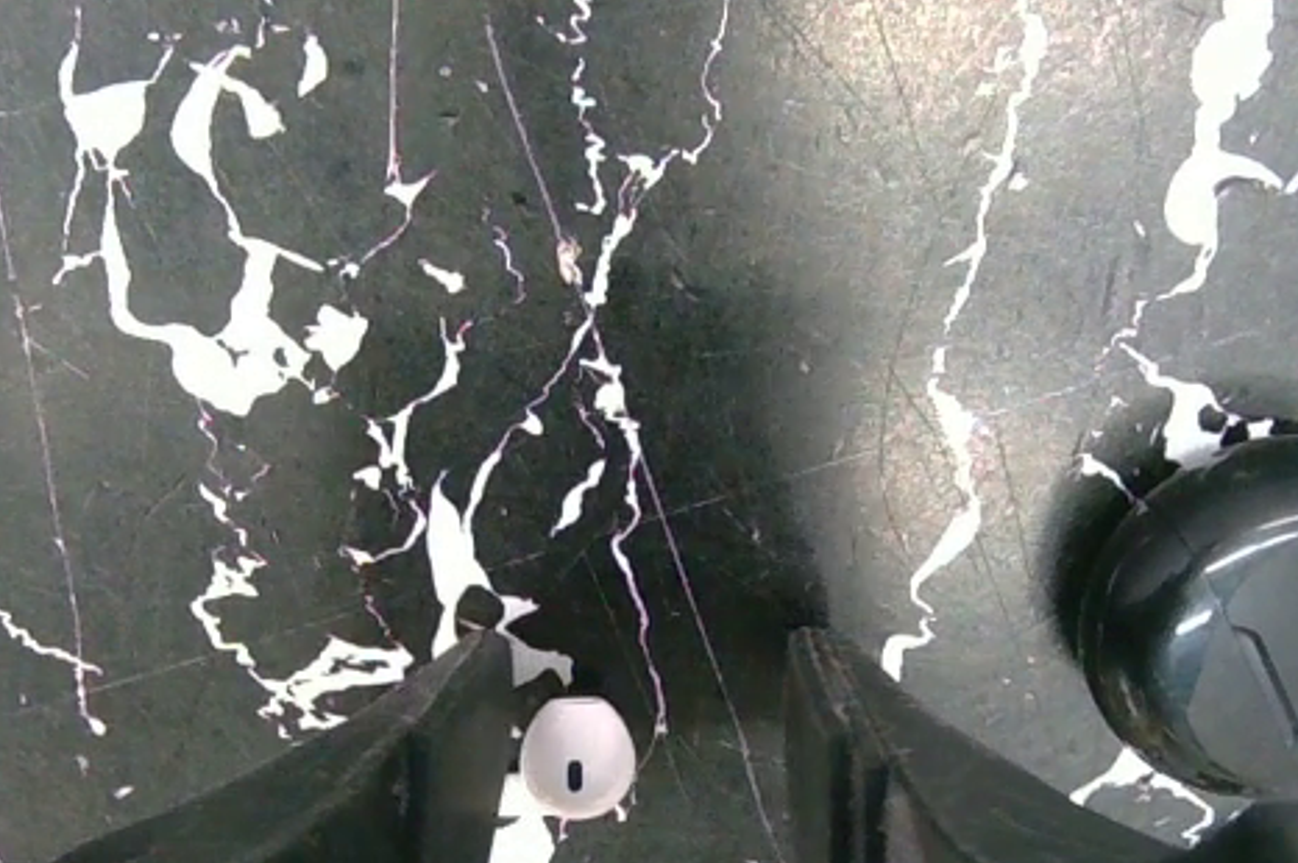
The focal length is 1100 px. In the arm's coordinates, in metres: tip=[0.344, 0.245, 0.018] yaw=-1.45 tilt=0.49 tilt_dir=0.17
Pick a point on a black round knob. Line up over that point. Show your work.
Black round knob: at (1282, 608)
Going straight down, the gripper lands at: (648, 637)
Gap right in the picture ~ 0.076 m
Gap up in the picture ~ 0.015 m
Picture right, in the arm's axes = (cos(yaw), sin(yaw)) = (cos(-1.45), sin(-1.45)) = (0.121, -0.993)
Picture up, in the arm's axes = (-sin(yaw), cos(yaw)) = (0.993, 0.121)
Move = gap right * picture right + gap up * picture up = 0.076 * (0.121, -0.993) + 0.015 * (0.993, 0.121) = (0.024, -0.074) m
Goal = tip + move = (0.344, 0.245) + (0.024, -0.074) = (0.368, 0.171) m
Length of the move = sqrt(0.024**2 + (-0.074)**2) = 0.078 m
Lined up before the move (within 0.02 m)? 0.078 >= 0.02, so no
